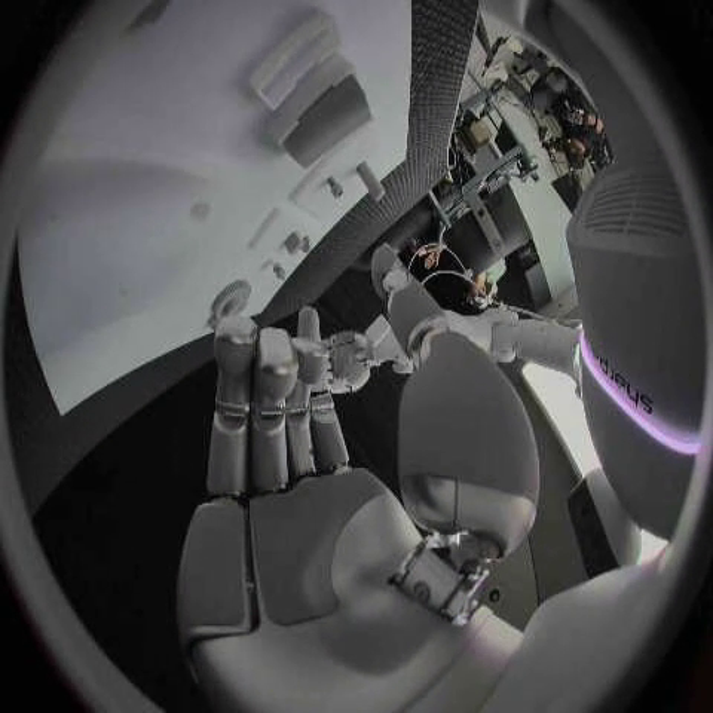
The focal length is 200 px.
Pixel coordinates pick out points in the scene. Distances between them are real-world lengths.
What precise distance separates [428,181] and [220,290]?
547 millimetres

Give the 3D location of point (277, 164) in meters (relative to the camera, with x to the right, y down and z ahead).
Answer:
(-0.062, -0.128, 0.131)

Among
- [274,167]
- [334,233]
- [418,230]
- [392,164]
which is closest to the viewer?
[274,167]

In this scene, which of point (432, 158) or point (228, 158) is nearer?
point (228, 158)

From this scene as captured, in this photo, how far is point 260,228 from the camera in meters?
0.19

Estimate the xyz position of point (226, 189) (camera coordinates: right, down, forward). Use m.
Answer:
(-0.095, -0.102, 0.115)

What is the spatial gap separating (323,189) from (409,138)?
0.498ft

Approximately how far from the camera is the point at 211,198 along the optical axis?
0.11 metres

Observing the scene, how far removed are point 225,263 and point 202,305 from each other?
0.197 ft

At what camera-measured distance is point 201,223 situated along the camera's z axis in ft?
0.39

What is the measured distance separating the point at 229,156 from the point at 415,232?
1429 millimetres

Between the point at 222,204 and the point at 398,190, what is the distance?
394 millimetres

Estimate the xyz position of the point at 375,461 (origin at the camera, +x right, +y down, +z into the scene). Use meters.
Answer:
(0.174, 0.614, 1.385)

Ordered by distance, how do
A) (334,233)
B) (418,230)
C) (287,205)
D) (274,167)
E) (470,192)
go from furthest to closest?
(418,230), (470,192), (334,233), (287,205), (274,167)

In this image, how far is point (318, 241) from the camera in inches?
13.95

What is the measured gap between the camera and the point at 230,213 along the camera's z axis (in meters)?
0.14

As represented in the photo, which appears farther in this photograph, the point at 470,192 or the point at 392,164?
the point at 470,192

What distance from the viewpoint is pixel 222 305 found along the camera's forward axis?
23.5cm

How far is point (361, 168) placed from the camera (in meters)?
0.20

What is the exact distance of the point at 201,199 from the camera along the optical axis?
4.07 inches

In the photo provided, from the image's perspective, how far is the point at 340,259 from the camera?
22.70 inches

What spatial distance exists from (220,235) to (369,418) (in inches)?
59.36

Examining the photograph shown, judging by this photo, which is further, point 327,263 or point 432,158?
point 327,263
